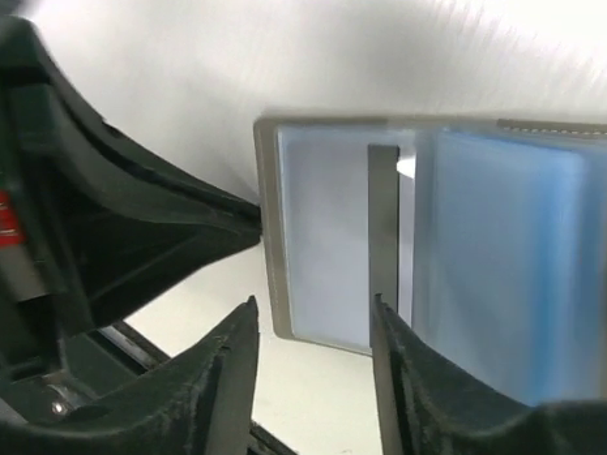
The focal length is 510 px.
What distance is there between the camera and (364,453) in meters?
0.24

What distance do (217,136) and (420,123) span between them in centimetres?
9.6

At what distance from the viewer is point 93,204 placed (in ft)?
0.53

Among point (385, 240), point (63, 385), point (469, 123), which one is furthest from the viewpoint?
point (63, 385)

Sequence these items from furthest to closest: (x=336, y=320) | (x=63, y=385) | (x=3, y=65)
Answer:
(x=63, y=385)
(x=336, y=320)
(x=3, y=65)

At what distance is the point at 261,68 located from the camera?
0.22m

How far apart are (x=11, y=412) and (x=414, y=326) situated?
0.37 meters

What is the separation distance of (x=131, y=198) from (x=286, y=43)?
91mm

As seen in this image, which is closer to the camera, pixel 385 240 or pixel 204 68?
pixel 385 240

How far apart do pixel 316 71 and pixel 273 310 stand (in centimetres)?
11.1

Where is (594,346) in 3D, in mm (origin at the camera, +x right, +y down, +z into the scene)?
(97, 39, 162)

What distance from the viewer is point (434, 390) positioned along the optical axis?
8.1cm

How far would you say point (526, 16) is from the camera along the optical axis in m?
0.16

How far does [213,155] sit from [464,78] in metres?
0.12

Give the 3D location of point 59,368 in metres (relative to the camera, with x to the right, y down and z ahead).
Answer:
(-0.083, 0.048, 0.177)

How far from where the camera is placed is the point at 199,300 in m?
0.27

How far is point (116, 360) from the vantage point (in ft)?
1.08

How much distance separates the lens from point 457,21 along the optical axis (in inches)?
6.76

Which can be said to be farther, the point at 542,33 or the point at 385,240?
the point at 385,240

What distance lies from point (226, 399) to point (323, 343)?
135 millimetres

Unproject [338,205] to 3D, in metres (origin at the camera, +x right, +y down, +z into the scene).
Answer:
(0.014, -0.009, 0.207)

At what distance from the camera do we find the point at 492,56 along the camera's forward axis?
0.17 metres

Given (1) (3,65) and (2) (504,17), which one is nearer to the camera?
(1) (3,65)
